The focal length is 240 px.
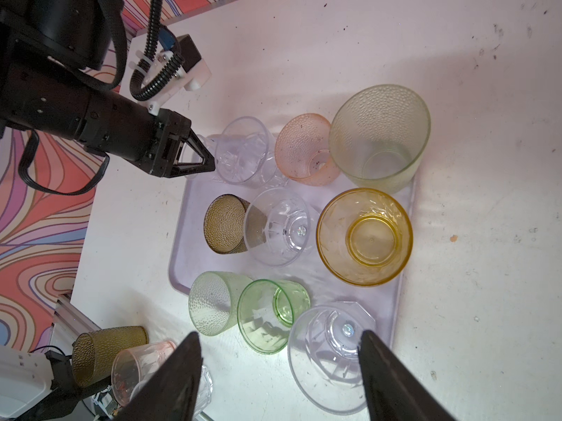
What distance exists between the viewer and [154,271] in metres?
0.473

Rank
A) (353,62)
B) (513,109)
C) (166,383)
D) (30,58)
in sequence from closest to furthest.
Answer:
1. (166,383)
2. (30,58)
3. (513,109)
4. (353,62)

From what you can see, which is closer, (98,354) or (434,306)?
(434,306)

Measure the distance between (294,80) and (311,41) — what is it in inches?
2.48

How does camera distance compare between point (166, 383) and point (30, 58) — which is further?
point (30, 58)

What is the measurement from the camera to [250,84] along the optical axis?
42.7cm

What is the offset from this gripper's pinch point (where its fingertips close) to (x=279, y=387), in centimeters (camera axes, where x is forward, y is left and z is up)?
(22.8, -0.1, -17.6)

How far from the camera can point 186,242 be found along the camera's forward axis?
1.444 feet

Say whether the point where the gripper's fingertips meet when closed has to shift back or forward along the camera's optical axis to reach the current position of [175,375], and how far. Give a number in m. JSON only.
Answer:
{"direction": "back", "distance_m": 0.024}

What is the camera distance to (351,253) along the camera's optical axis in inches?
11.60

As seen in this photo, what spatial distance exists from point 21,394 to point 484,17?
75.7cm

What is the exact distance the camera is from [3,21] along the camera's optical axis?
0.501 ft

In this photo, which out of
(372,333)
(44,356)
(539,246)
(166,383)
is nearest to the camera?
(166,383)

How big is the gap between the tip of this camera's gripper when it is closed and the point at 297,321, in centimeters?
14.8

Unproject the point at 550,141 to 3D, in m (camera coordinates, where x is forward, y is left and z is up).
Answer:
(0.235, -0.262, 0.063)

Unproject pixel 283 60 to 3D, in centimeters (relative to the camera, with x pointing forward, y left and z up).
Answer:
(39.9, -0.4, 23.8)

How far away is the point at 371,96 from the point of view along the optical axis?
20.9 centimetres

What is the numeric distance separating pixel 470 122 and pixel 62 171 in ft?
2.825

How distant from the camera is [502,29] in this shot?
26.6 centimetres

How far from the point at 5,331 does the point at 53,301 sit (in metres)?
0.099

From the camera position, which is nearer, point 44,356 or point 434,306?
point 434,306

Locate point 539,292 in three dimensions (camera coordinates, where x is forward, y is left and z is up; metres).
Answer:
(0.224, -0.239, -0.071)

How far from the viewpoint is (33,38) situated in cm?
16.4

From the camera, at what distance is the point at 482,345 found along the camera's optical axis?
23.6 centimetres

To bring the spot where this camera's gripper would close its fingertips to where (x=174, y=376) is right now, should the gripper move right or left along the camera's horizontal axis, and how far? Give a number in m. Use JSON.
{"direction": "left", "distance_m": 0.029}

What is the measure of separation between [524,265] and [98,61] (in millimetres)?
421

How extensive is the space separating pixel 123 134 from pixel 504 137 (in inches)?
15.39
